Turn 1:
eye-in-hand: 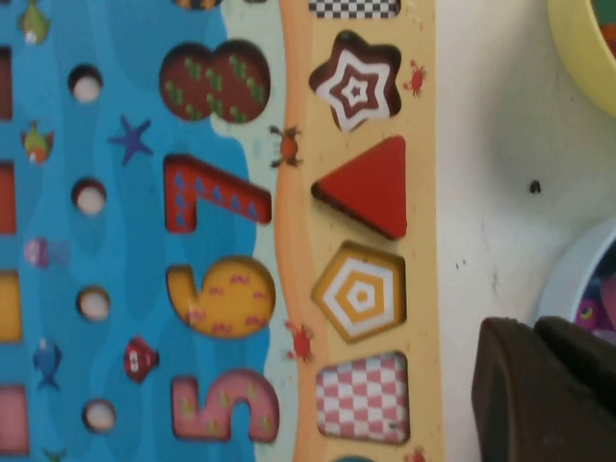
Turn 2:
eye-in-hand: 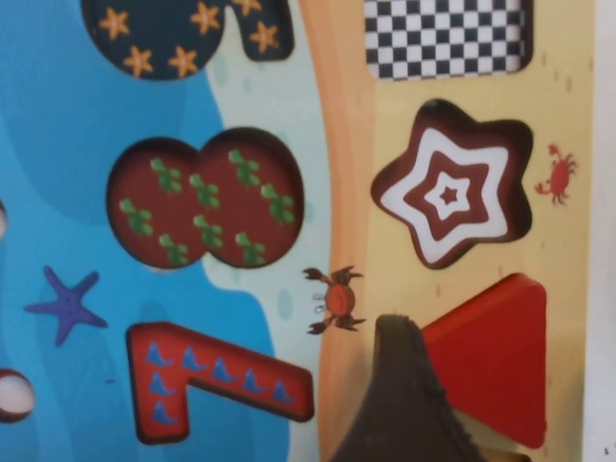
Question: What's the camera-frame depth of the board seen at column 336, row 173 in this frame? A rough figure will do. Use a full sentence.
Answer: Looking through the camera, the board seen at column 336, row 173 is about 119 millimetres away.

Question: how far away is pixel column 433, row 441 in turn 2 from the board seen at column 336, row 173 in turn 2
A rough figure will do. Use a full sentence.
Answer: The 3D distance between the board seen at column 336, row 173 in turn 2 and pixel column 433, row 441 in turn 2 comes to 64 millimetres.

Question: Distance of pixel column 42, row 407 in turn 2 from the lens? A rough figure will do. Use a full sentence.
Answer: The z-distance from the camera to pixel column 42, row 407 in turn 2 is 124 millimetres.

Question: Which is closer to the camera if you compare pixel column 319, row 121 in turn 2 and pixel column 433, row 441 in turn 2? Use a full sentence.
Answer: In the comparison between pixel column 319, row 121 in turn 2 and pixel column 433, row 441 in turn 2, the closer to the camera is pixel column 433, row 441 in turn 2.

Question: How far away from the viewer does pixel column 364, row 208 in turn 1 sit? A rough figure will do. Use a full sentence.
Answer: Along the camera's viewing axis, pixel column 364, row 208 in turn 1 is 205 millimetres out.

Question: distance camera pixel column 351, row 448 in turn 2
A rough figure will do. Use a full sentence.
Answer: The camera sees pixel column 351, row 448 in turn 2 at a depth of 66 millimetres.

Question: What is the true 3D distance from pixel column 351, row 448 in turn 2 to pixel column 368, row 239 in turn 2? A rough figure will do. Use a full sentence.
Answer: Pixel column 351, row 448 in turn 2 and pixel column 368, row 239 in turn 2 sit about 61 millimetres from each other.

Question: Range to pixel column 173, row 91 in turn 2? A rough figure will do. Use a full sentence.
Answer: From the lens, pixel column 173, row 91 in turn 2 is about 115 millimetres away.

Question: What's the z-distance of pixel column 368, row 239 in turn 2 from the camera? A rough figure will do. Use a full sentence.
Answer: The camera is separated from pixel column 368, row 239 in turn 2 by 122 millimetres.

